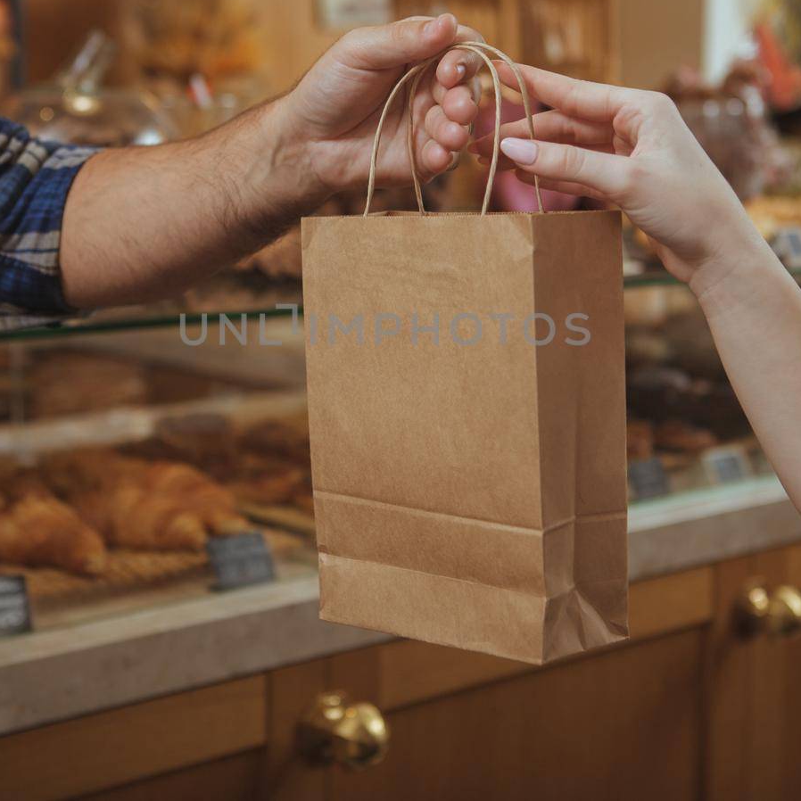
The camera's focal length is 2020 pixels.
Distance of the kraft paper bag from the lens?
A) 2.92 m
B) 4.97 m
C) 1.01 m
D) 1.71 m
Answer:
C
Find which of the spot at pixel (632, 114) and the croissant located at (143, 499) lies farther from the camera.
A) the croissant located at (143, 499)
B) the spot at pixel (632, 114)
Answer:
A
what depth is the spot at pixel (8, 621) at
A) 1.34 m
B) 2.11 m
Answer:
A
